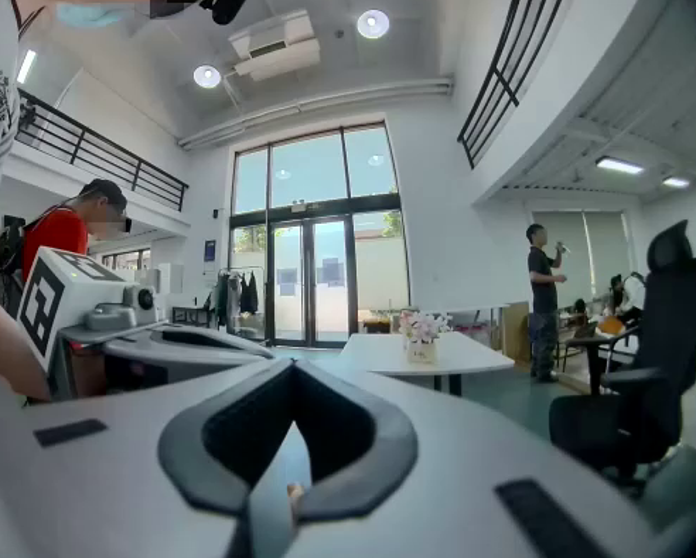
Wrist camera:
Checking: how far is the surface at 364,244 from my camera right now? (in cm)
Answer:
Estimated at 384.5cm.
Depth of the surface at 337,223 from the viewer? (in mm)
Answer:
Somewhere near 3922mm.
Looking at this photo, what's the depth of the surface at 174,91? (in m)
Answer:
Maybe 2.383m.
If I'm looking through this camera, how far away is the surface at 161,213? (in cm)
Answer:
Looks like 299.0cm.
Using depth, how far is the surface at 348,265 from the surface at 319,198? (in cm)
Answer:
My estimate is 141.5cm.
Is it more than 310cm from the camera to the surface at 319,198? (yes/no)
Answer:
yes
